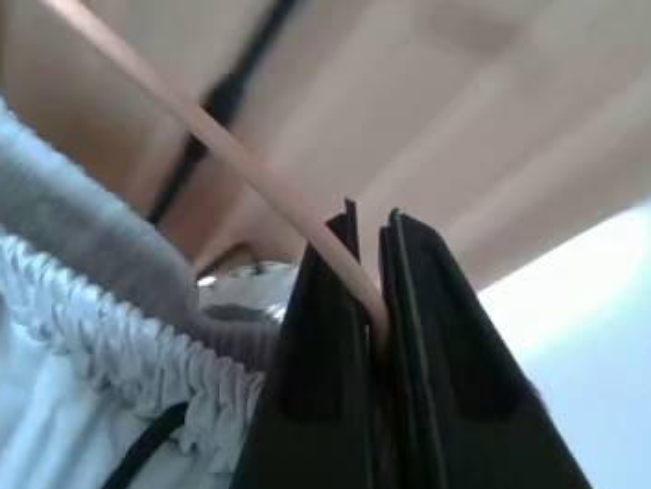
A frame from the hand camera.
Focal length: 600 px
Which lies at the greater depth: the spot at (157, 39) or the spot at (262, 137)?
In this photo, of the spot at (157, 39) and the spot at (262, 137), the more distant one is the spot at (262, 137).
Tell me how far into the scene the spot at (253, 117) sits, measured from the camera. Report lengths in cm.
The camera sees the spot at (253, 117) at a depth of 93.6 cm.
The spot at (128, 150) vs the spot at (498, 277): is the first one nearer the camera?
Yep.
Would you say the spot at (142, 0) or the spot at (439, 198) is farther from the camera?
Between the spot at (142, 0) and the spot at (439, 198), the more distant from the lens is the spot at (439, 198).
